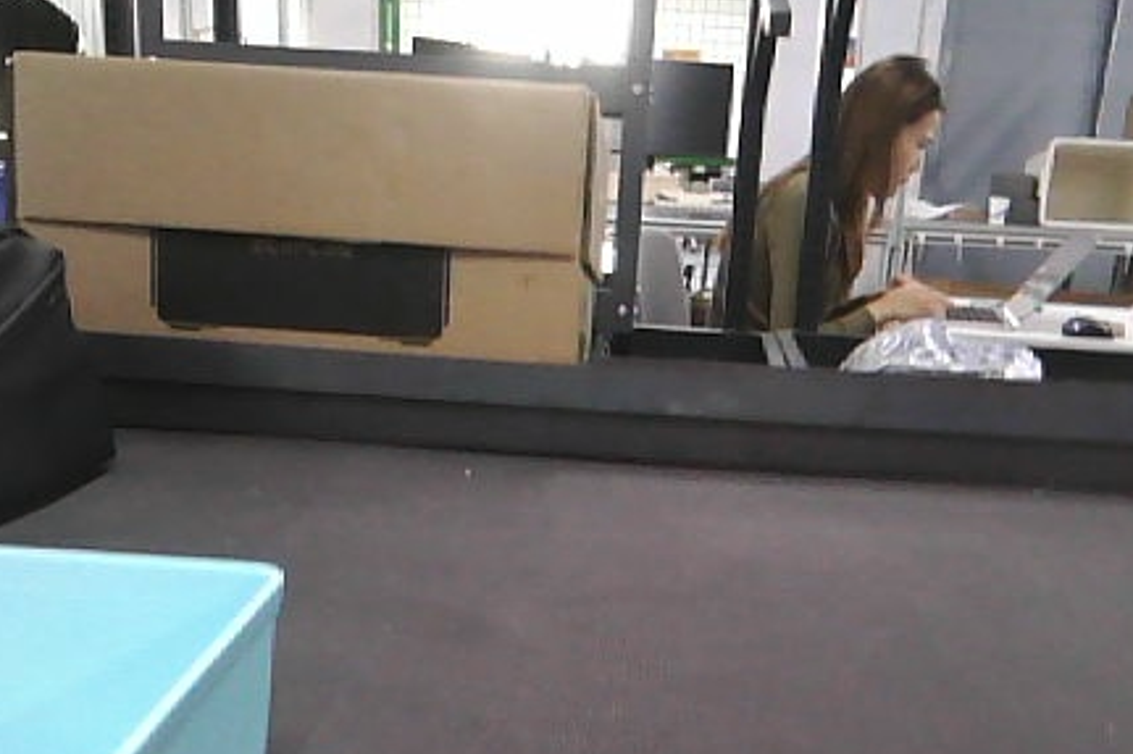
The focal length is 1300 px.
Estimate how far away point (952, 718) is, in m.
0.63
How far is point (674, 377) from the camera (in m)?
1.05
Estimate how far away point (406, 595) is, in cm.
76.7
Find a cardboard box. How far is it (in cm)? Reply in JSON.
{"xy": [235, 203], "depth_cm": 109.1}
